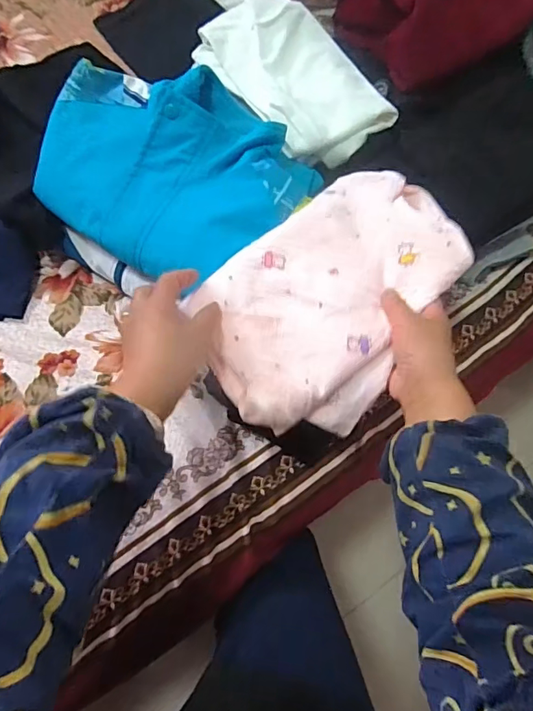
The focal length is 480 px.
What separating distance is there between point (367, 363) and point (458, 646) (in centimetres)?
22.8

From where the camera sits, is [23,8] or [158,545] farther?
[23,8]

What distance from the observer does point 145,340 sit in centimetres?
37.1

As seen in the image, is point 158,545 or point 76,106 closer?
point 158,545

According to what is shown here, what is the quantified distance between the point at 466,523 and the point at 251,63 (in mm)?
573

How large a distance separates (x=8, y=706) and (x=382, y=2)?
2.587ft

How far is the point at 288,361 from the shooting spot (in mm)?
439

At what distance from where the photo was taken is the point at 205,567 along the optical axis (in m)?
0.504

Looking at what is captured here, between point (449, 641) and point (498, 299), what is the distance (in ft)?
1.414

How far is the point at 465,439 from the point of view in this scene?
35.1 cm

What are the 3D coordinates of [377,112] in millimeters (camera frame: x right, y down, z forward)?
(140, -307, 610)

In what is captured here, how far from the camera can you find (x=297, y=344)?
0.443m

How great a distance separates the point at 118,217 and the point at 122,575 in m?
0.377

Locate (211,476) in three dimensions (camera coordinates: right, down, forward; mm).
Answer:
(-60, 131, 521)

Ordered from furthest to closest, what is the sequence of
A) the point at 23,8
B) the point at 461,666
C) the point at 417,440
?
1. the point at 23,8
2. the point at 417,440
3. the point at 461,666

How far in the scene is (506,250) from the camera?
0.617m

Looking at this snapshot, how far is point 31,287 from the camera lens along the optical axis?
0.614 metres

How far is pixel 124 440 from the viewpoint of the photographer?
302mm

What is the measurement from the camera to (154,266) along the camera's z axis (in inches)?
19.79

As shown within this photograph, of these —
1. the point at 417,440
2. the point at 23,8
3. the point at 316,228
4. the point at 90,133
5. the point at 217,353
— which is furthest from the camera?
the point at 23,8

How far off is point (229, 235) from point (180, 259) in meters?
0.056

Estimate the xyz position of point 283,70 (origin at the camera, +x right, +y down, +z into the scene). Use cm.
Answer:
(2.1, -35.6, 60.2)

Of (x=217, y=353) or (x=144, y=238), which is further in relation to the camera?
(x=144, y=238)
